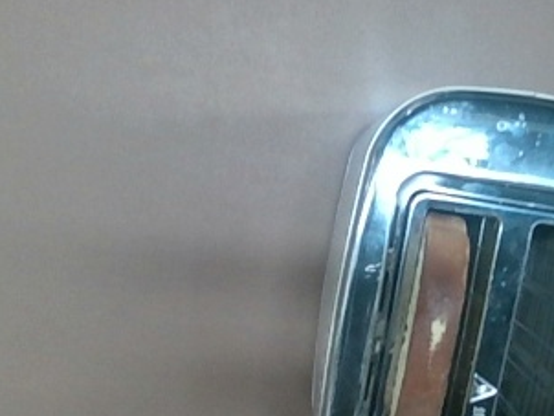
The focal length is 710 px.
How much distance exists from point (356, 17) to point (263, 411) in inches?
11.65

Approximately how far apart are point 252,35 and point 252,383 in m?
0.254

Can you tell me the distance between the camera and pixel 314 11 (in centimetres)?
51.0

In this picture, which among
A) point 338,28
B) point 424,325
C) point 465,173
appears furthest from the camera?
point 338,28

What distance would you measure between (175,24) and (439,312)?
0.315 m

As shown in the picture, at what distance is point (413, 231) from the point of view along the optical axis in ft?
1.112

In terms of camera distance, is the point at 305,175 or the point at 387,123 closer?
the point at 387,123

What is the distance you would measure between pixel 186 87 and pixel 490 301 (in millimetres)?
278

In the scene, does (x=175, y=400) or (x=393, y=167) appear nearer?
(x=393, y=167)

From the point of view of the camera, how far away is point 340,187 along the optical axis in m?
0.516

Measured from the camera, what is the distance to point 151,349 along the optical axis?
0.531m

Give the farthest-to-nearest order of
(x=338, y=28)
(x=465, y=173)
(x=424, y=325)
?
(x=338, y=28), (x=465, y=173), (x=424, y=325)

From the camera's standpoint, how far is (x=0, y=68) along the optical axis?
0.523 meters

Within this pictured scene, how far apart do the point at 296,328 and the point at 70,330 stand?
0.556ft

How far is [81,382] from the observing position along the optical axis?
53.6 cm

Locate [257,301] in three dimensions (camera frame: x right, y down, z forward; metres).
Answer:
(-0.014, 0.070, 0.525)

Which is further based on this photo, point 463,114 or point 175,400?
point 175,400

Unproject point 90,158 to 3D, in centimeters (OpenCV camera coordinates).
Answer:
(-13.4, -3.5, 52.4)

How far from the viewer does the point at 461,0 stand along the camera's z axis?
0.505 m

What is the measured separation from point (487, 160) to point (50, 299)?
13.65 inches

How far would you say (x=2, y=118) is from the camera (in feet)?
1.724

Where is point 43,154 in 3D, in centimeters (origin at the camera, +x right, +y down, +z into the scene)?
(-16.8, -3.7, 52.6)

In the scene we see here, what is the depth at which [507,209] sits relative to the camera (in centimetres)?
33.3
